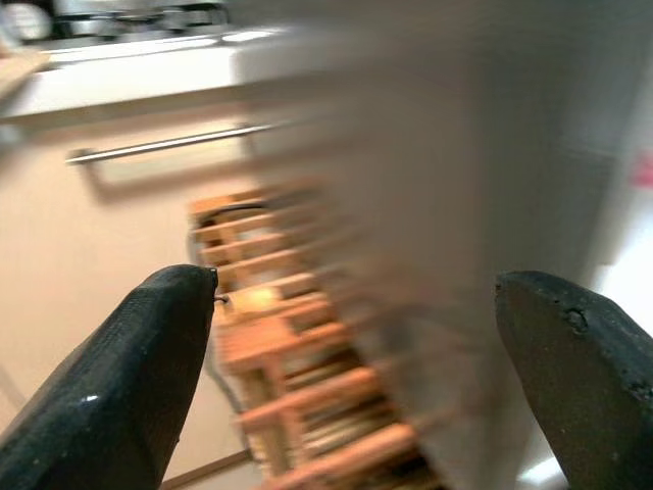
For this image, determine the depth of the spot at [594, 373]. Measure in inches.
About 2.6 in from the camera.
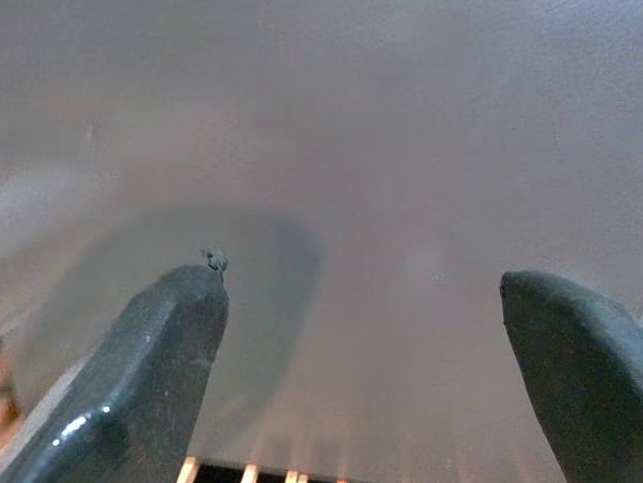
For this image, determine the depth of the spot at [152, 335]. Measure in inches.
About 2.6 in from the camera.
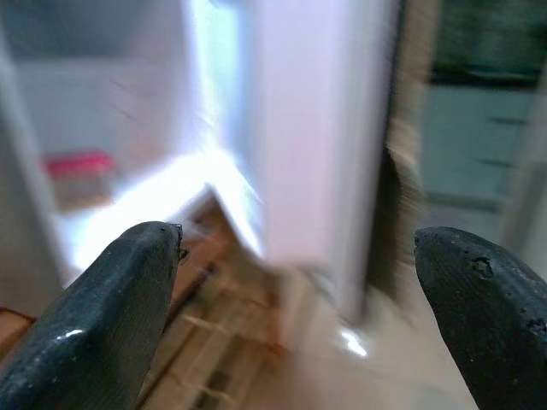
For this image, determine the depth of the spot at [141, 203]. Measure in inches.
About 18.7 in from the camera.
